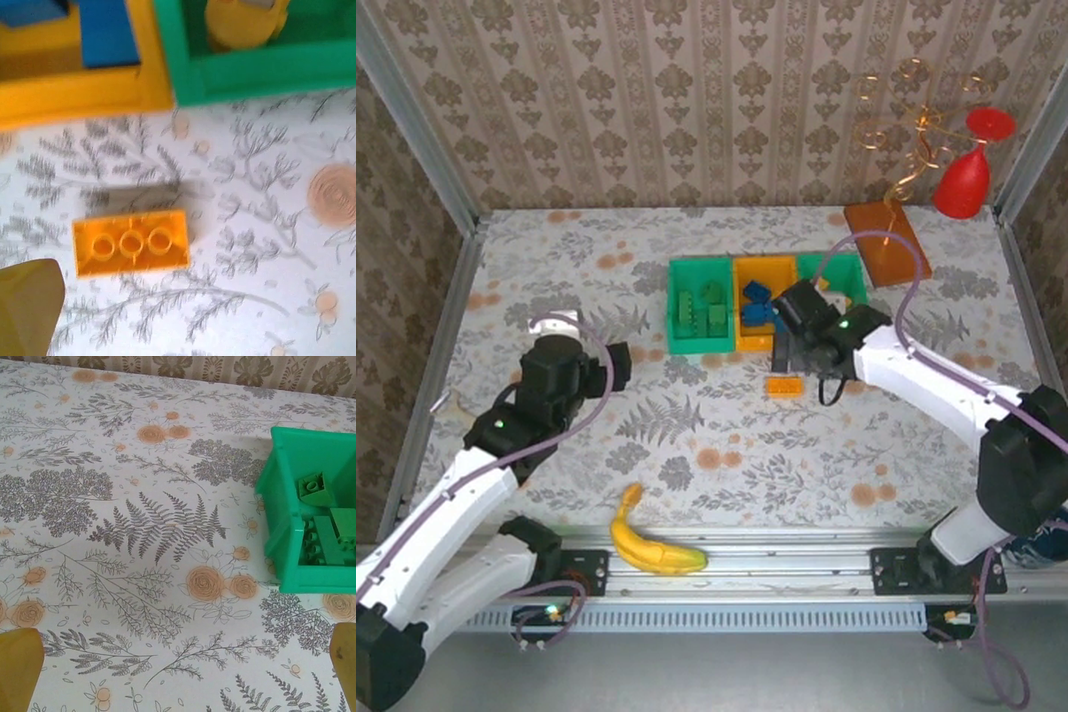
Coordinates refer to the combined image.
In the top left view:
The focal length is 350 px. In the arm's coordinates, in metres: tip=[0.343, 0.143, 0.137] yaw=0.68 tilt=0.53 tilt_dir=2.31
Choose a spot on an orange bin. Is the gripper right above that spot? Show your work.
Orange bin: at (49, 104)
Where the gripper would land: (228, 219)
Error right in the picture ~ -0.091 m
Error up in the picture ~ 0.065 m
Picture right, in the arm's axes = (cos(yaw), sin(yaw)) = (cos(0.68), sin(0.68)) = (0.778, 0.629)
Picture up, in the arm's axes = (-sin(yaw), cos(yaw)) = (-0.629, 0.778)
Move = error right * picture right + error up * picture up = -0.091 * (0.778, 0.629) + 0.065 * (-0.629, 0.778) = (-0.112, -0.007) m
Goal = tip + move = (0.343, 0.143) + (-0.112, -0.007) = (0.231, 0.136) m
Length of the move = sqrt((-0.112)**2 + (-0.007)**2) = 0.112 m
Lined up (within 0.02 m)? 0.112 >= 0.02, so no
